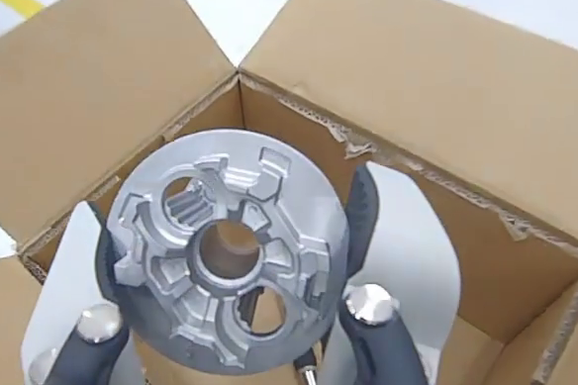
1. How wide should I open the fingers to get around the metal hub at (193, 277)? Round it.
5 centimeters or so.
2. Please report the distance between the lens and the metal hub at (193, 277). Round it.
It's 11 centimeters away.
